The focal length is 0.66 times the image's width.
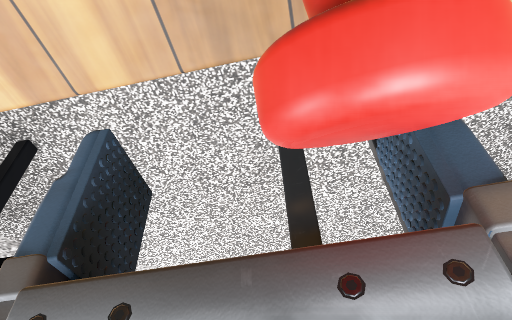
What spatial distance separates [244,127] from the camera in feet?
4.329

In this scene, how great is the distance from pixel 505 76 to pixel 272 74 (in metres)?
0.025

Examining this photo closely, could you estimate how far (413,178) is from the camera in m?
0.098

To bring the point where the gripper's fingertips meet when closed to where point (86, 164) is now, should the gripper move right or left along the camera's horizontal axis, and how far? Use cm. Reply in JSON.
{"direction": "left", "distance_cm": 5.3}

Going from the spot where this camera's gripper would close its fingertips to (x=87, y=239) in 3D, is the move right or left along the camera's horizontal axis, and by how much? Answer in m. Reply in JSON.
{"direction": "left", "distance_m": 0.047}

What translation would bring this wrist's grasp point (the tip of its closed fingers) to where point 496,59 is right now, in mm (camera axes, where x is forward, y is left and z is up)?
(-96, -27, 3)

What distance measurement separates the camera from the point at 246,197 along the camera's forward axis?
63.82 inches

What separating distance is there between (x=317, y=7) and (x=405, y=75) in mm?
22

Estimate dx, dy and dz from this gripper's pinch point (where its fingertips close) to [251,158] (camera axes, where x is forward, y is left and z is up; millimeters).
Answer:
(1308, 17, -1)

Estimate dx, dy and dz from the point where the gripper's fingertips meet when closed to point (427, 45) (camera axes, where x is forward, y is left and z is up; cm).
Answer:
(-9.7, -1.9, 0.4)

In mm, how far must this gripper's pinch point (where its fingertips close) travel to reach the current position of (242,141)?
1242

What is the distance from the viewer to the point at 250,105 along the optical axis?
1.248 m

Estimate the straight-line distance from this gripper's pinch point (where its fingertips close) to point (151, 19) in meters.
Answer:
0.158

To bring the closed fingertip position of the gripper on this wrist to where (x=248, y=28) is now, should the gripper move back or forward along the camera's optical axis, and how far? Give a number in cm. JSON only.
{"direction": "forward", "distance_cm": 11.6}

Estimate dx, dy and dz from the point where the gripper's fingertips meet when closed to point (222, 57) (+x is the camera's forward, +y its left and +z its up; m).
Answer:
(0.131, 0.024, 0.071)

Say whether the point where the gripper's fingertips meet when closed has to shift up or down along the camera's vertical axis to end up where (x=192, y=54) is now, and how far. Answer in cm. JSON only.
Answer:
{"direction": "up", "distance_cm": 7.2}

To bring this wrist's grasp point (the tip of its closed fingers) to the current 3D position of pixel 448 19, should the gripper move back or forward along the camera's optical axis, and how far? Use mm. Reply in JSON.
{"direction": "back", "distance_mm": 97}

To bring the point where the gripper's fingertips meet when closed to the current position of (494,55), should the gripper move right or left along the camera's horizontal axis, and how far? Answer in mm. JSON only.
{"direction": "right", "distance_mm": 26}

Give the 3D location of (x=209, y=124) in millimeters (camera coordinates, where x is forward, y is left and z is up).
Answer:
(1302, 176, 134)
